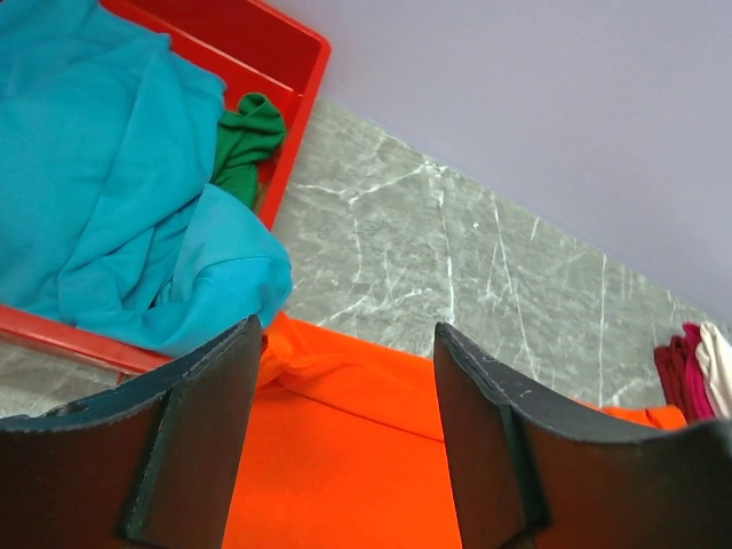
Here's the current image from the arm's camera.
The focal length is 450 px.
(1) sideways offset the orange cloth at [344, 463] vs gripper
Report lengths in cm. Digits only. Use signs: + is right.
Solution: -1.1
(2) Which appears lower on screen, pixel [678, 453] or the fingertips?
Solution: pixel [678, 453]
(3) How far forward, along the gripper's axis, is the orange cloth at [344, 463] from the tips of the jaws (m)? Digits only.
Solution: 0.035
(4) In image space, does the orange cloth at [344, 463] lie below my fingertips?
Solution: yes
